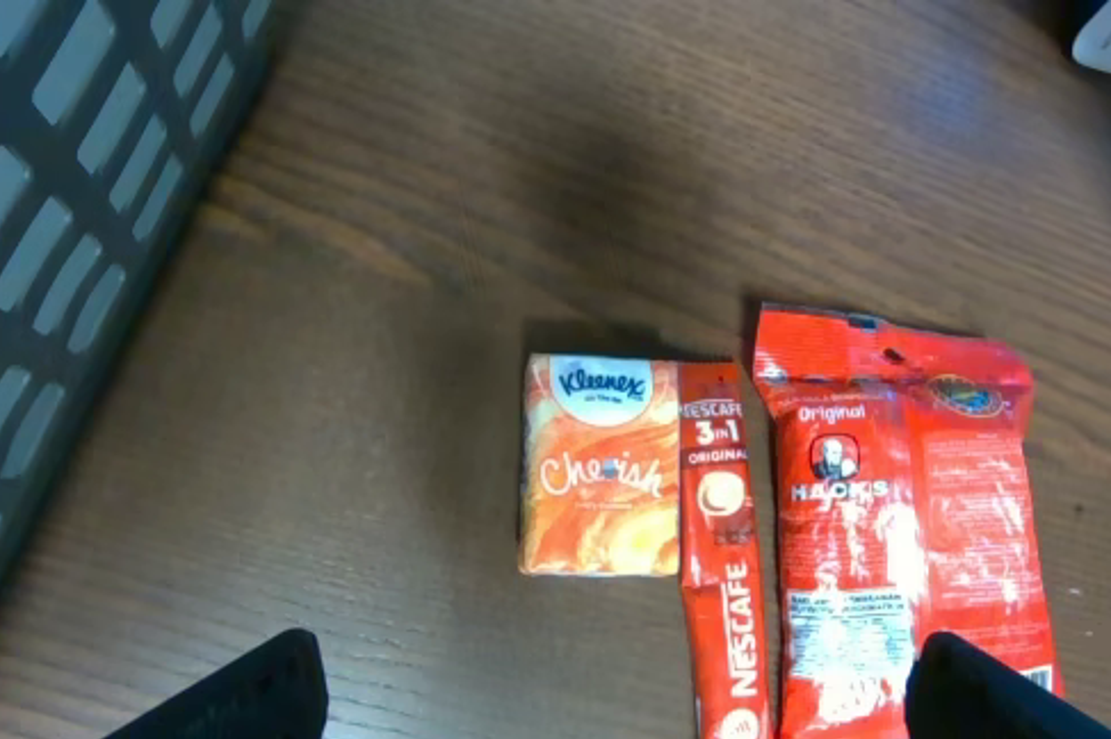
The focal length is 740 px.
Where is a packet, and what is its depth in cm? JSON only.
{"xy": [895, 400], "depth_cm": 27.1}
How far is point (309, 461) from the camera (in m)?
0.256
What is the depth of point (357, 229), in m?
0.274
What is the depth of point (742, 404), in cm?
29.4
